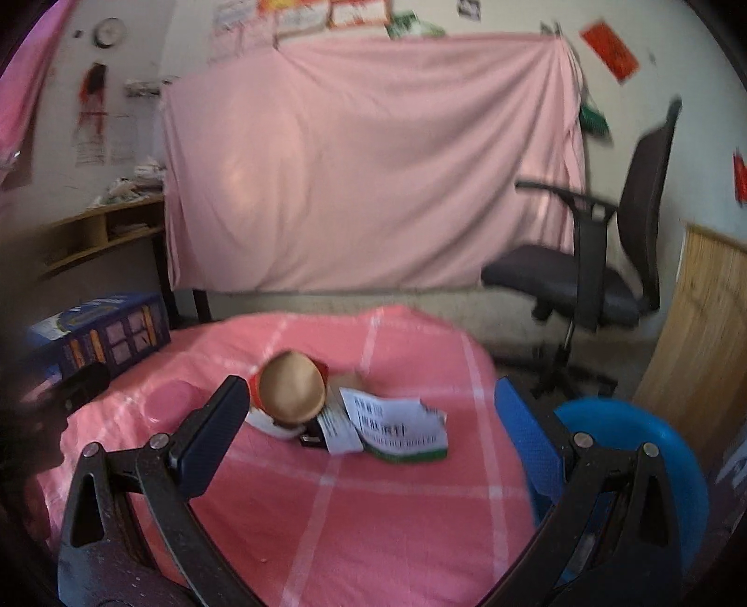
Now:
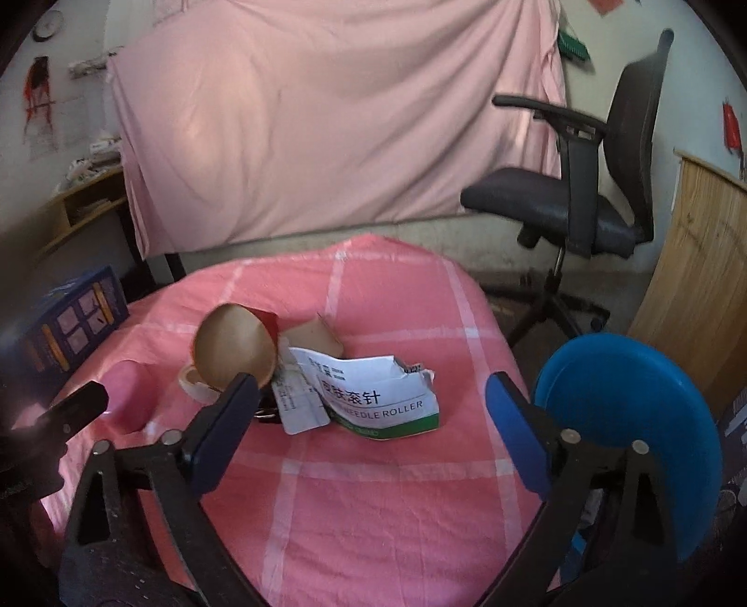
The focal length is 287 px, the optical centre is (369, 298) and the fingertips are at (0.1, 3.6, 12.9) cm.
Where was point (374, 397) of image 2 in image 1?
[401, 429]
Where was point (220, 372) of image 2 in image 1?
[278, 403]
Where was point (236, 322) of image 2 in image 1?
[296, 366]
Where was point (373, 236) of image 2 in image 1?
[402, 308]
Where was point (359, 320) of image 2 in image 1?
[388, 376]
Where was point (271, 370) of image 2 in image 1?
[319, 405]
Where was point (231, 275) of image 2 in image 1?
[276, 326]
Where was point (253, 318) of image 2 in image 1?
[312, 365]
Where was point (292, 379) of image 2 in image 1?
[336, 413]
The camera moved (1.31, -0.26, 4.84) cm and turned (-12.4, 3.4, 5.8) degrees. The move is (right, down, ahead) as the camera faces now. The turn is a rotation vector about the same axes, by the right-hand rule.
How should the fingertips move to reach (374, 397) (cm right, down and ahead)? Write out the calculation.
In image 1: (401, 429)
Lens distortion: too large to triangulate
Depth ~ 11.7 cm
Right of the camera ~ 0.2 cm
Down from the camera ~ 4.2 cm
Offset = (right, down, depth) - fingertips = (0.2, 4.2, 11.7) - (0.1, 3.6, 12.9) = (0.1, 0.6, -1.2) cm
Between the fingers? yes
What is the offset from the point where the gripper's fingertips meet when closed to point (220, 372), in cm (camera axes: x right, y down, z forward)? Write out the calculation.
In image 1: (278, 403)
Lens distortion: too large to triangulate
Depth ~ 14.1 cm
Right of the camera ~ -8.3 cm
Down from the camera ~ 4.2 cm
Offset = (right, down, depth) - fingertips = (-8.3, 4.2, 14.1) - (0.1, 3.6, 12.9) = (-8.4, 0.6, 1.2) cm
Between the fingers? no
